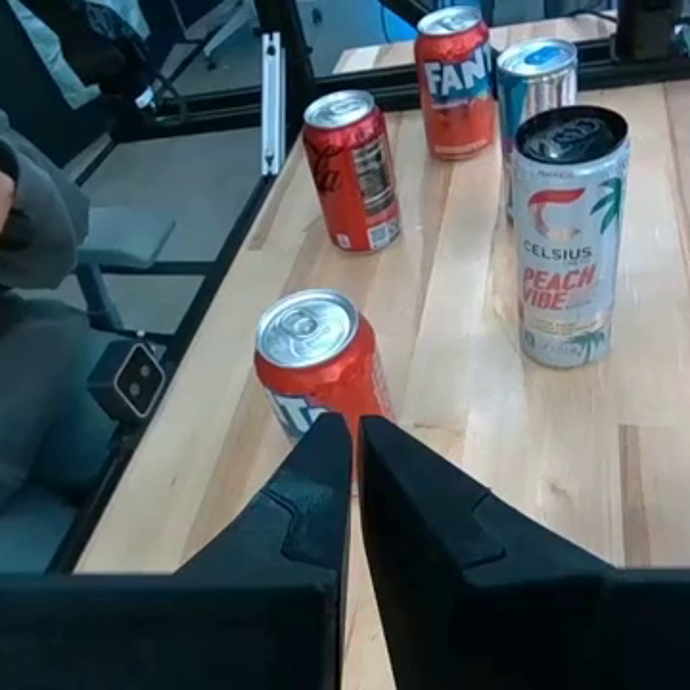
width of the silver canned beverage located at 570,142:
5.4 cm
the silver canned beverage located at 570,142 max extent:
15.8 cm
estimated depth of the silver canned beverage located at 570,142:
31.5 cm
